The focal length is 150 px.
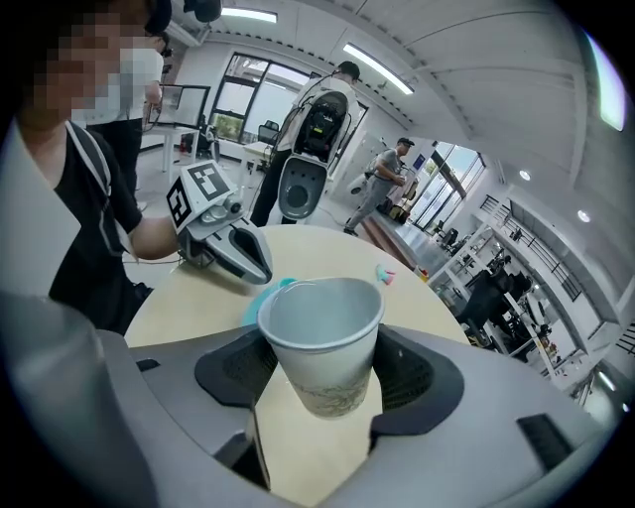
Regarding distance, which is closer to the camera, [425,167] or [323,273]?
[323,273]

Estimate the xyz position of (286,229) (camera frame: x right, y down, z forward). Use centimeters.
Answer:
(-11.2, -6.9, 43.1)

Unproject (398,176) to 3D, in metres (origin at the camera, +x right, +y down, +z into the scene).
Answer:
(1.024, -1.064, 1.820)

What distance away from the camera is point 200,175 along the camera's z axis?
6.02 inches

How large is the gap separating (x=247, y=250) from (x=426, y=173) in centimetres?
594.4

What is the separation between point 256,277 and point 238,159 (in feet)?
14.687

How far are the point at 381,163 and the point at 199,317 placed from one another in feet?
7.827

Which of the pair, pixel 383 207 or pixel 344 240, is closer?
pixel 344 240

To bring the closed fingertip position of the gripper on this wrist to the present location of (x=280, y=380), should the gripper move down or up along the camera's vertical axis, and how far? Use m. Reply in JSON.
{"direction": "down", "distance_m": 0.115}

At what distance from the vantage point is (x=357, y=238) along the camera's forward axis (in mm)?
615

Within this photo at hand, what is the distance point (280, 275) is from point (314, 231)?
0.240 meters

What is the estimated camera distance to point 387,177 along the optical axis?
1.865m

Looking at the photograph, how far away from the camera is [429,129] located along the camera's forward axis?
8.170ft

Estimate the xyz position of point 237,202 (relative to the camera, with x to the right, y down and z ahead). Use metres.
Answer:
(-0.125, -0.073, 0.194)

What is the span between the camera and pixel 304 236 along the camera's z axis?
44.6 centimetres

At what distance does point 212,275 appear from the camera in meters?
0.221

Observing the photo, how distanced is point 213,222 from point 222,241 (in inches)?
1.12

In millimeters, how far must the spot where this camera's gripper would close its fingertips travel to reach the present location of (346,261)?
355

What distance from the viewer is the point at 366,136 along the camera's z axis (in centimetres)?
275.6

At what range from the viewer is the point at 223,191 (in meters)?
0.178

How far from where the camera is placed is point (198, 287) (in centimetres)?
19.3

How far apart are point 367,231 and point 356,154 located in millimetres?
1806

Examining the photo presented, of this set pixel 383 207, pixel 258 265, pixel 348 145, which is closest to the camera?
pixel 258 265

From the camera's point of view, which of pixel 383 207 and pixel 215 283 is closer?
pixel 215 283

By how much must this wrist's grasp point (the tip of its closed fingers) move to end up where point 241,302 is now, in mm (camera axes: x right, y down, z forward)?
(-125, 26, 109)

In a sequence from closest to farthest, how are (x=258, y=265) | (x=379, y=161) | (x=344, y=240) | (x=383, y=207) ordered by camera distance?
1. (x=258, y=265)
2. (x=344, y=240)
3. (x=379, y=161)
4. (x=383, y=207)

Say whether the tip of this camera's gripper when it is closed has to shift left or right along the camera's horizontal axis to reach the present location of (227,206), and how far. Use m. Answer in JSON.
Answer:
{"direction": "left", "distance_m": 0.130}
